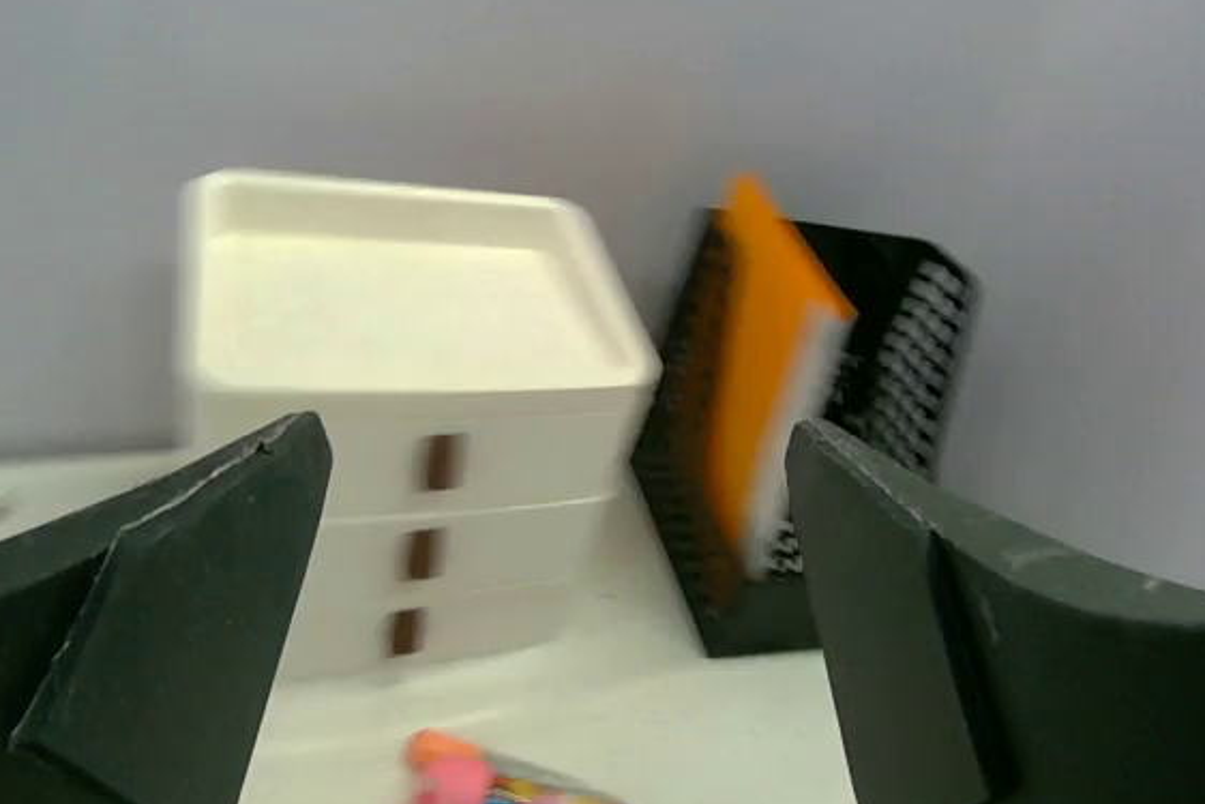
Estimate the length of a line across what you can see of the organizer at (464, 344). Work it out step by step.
Real span ≈ 34.1 cm
Edge pixels: (418, 187), (418, 663)
Span in the image = 663 - 187 = 476 px
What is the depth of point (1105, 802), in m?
0.062
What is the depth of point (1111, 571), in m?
0.080
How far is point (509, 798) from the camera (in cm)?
49.7
